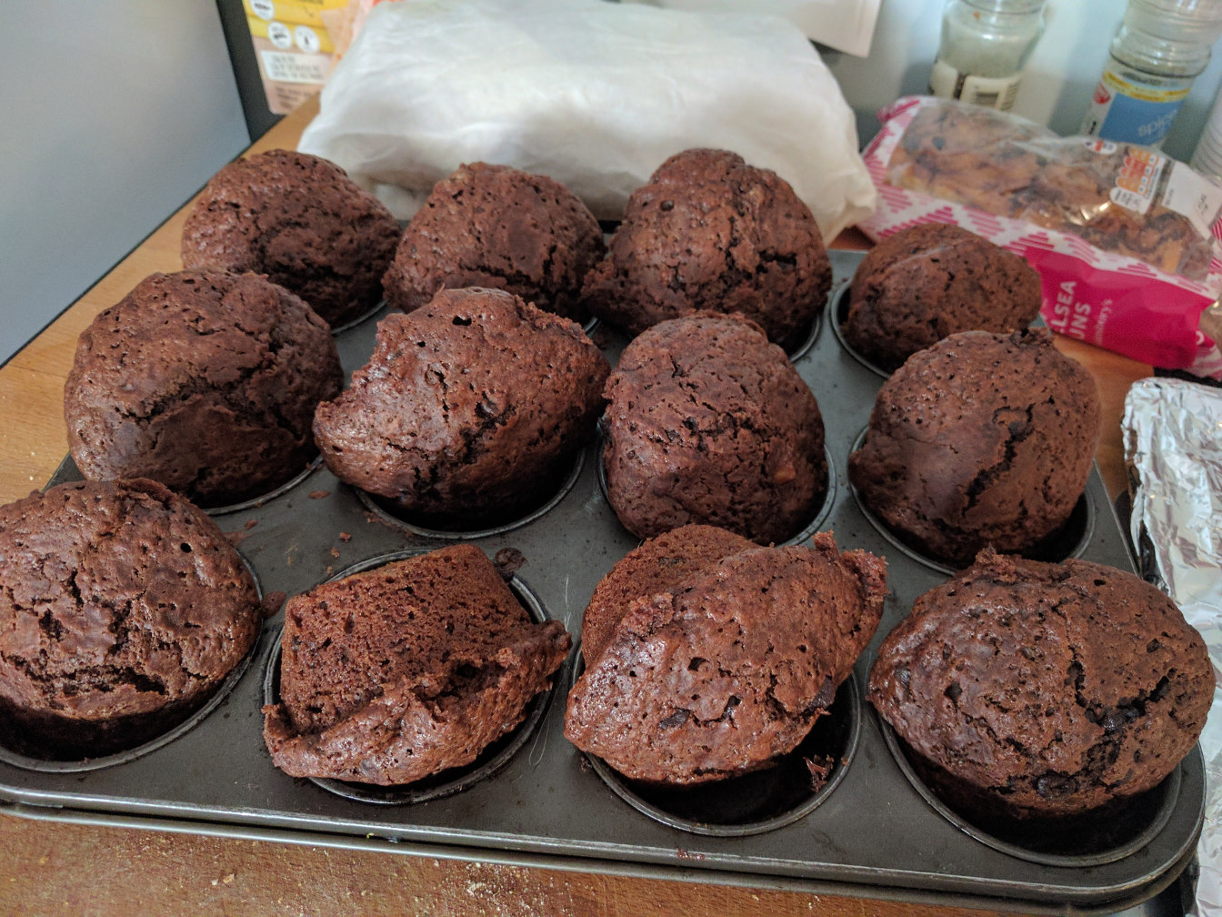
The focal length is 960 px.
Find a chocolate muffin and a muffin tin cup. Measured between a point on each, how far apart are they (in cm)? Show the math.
Chocolate muffin: at (1044, 688), depth ≈ 22.2 cm
Muffin tin cup: at (1052, 836), depth ≈ 24.0 cm
Offset in the image plane ≈ 4.3 cm
Depth offset = 24.0 − 22.2 = 1.8 cm
Distance = √(offset in the image plane² + depth offset²) = √(4.3² + 1.8²) = 4.7 cm
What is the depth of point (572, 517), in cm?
30.1
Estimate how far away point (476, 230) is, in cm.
32.2
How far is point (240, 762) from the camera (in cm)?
24.8
